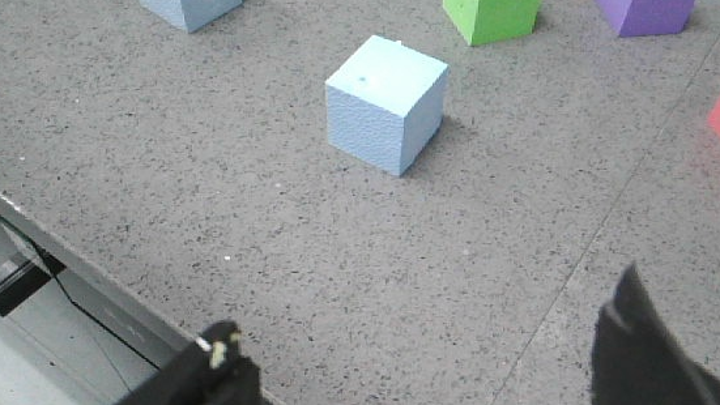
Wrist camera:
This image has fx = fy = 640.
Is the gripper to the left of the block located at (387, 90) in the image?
no
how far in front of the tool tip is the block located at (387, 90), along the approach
about 31.0 centimetres
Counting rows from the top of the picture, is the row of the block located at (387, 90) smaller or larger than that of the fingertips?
smaller
